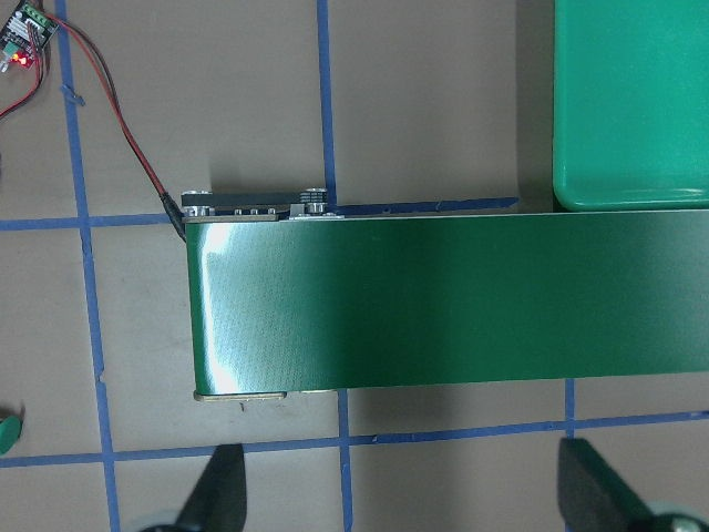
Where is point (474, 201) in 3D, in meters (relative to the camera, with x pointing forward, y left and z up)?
(0.515, -0.117, 0.067)

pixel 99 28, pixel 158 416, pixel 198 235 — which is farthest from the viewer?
pixel 158 416

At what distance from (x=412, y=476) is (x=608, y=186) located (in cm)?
36.1

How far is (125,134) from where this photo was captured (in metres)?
0.49

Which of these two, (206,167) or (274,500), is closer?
(206,167)

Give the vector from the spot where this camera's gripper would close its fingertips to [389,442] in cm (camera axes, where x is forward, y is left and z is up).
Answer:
(37.9, -2.1, -12.6)

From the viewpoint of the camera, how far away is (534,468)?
1.813 feet

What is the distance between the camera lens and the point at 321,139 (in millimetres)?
500

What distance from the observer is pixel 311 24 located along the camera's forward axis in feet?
1.60

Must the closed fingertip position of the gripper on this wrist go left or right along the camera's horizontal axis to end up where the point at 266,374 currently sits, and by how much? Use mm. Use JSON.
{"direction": "left", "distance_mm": 91}

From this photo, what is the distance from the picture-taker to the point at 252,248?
16.96 inches

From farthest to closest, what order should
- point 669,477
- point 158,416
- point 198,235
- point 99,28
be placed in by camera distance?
point 669,477 > point 158,416 > point 99,28 > point 198,235

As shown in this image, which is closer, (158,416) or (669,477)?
(158,416)

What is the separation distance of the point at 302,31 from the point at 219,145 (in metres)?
0.13

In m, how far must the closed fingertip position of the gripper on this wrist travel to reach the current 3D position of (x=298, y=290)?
0.29

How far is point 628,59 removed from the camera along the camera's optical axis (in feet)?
1.66

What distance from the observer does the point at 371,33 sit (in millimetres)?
491

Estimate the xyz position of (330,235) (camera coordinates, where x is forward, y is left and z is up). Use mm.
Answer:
(433, 23, 27)

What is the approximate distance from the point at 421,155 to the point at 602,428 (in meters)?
0.35

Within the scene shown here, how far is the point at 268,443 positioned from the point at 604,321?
1.139ft

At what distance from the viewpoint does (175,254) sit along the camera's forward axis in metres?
0.50

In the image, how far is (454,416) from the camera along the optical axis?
0.54 m

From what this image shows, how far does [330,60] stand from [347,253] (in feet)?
0.64

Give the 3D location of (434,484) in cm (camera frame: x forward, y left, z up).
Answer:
(54.8, -8.2, -23.1)

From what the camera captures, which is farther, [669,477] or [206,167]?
[669,477]

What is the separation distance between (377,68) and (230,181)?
0.586 ft

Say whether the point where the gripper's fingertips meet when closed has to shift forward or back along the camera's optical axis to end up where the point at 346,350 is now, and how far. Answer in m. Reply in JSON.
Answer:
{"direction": "forward", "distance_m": 0.284}
